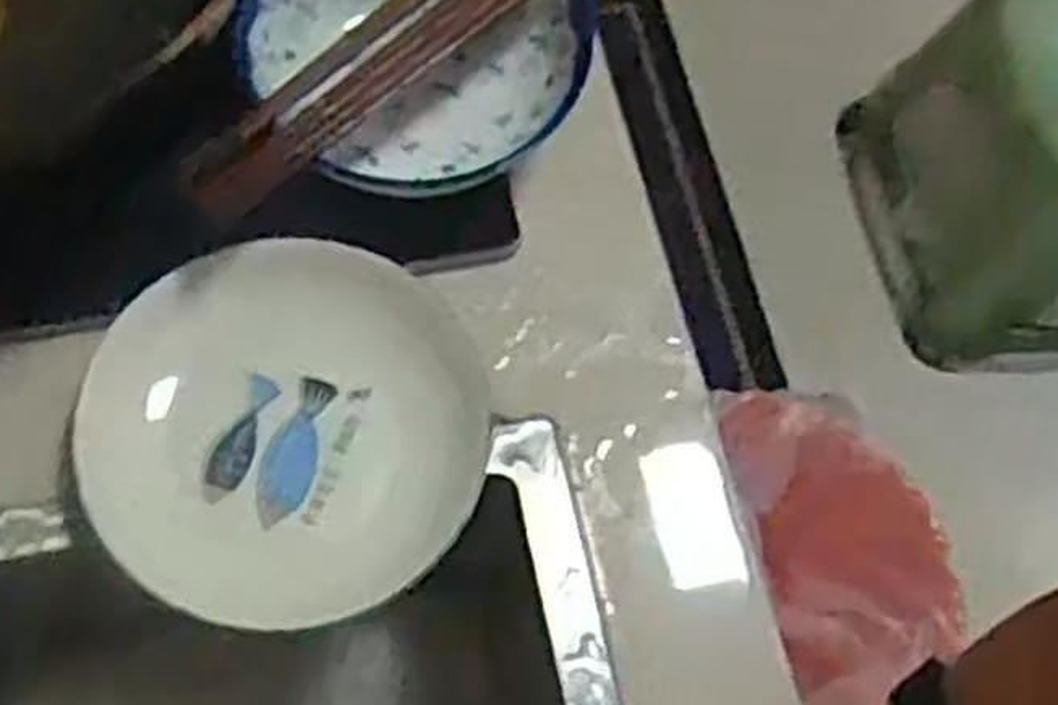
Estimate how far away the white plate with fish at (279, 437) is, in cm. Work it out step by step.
Edges: (67, 437), (490, 437)
Real size ≈ 19.7 cm
Size in pixels = 490 − 67 = 423 px
Focal length ≈ 1230 px
Distance from the camera = focal length × real size ÷ size in pixels = 1230 × 19.7 ÷ 423 = 57.3 cm
